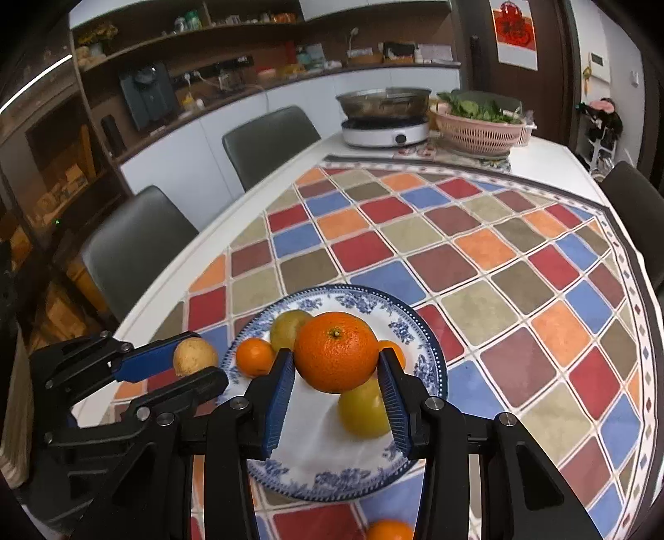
[request] How far apart, point to point, are the surface at 147,333 and the surface at 316,261?
[reply] Around 28.9 cm.
[request] Camera distance of the surface at 142,241?
[reply] Around 63.3 cm.
[request] For this image, determine the depth of the surface at 326,284.
[reply] Around 29.0 cm.
[request] Which object has the greater depth, the surface at 530,164 or the surface at 404,479?
[reply] The surface at 530,164.
[request] For the log: distance between the surface at 404,479 and the surface at 530,164?
[reply] Around 70.5 cm.
